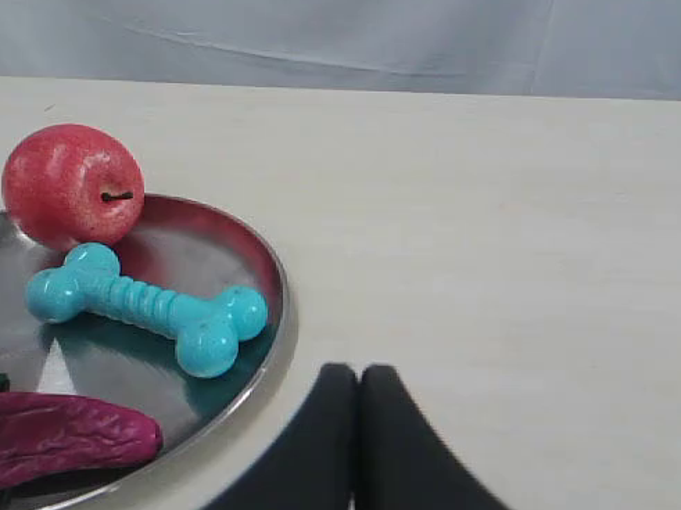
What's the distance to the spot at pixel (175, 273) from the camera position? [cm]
43.0 centimeters.
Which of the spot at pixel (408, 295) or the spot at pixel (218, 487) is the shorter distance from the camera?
The spot at pixel (218, 487).
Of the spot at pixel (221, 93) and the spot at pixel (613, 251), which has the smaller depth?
The spot at pixel (613, 251).
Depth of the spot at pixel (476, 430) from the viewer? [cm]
33.3 centimeters.
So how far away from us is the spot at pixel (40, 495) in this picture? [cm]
30.3 centimeters.
